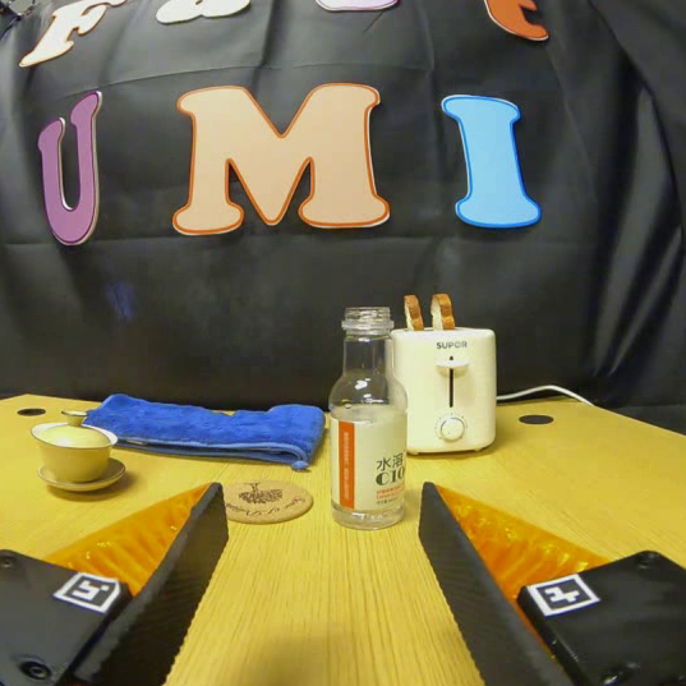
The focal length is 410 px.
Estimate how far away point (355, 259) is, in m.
0.720
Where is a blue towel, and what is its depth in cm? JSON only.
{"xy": [272, 434], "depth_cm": 49.6}
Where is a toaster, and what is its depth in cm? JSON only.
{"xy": [442, 351], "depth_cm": 48.5}
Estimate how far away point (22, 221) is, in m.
0.650
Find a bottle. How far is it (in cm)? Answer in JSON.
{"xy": [368, 396], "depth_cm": 31.8}
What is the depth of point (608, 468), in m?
0.372
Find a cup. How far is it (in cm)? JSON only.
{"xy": [73, 447], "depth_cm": 32.3}
